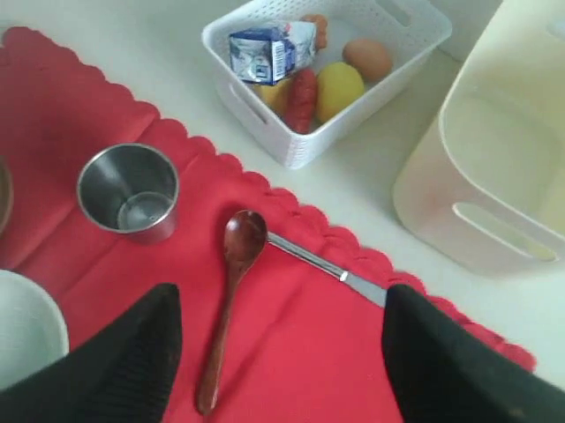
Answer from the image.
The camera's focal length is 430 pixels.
sideways offset the dark wooden spoon at (245,228) vs gripper
Measure in mm.
Answer: left 31
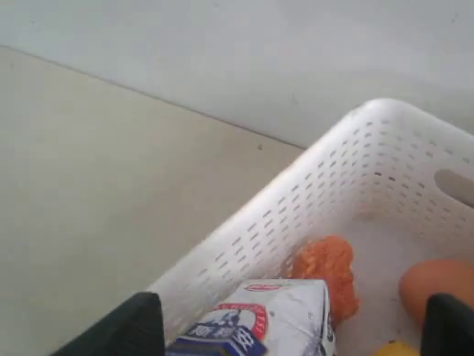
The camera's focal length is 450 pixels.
sideways offset the brown egg at (465,281) vs gripper
Measure in mm.
Answer: right 87
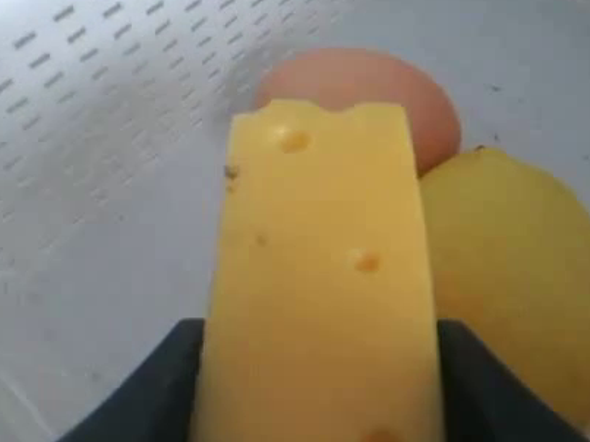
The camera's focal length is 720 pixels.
sideways offset the brown egg at (337,79) vs gripper
Measure in mm.
Answer: right 5
